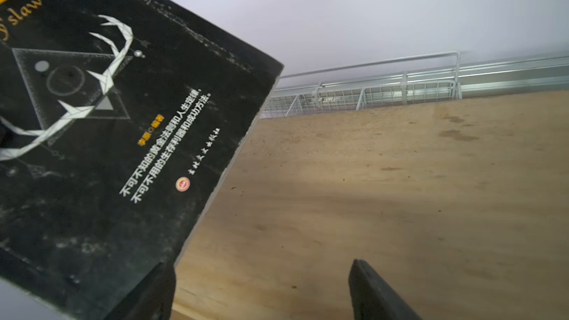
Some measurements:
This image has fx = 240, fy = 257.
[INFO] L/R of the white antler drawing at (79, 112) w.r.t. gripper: Left
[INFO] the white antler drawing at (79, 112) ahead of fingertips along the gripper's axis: 4.8 centimetres
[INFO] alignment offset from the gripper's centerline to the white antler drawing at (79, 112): Left: 8.8 centimetres, up: 4.6 centimetres
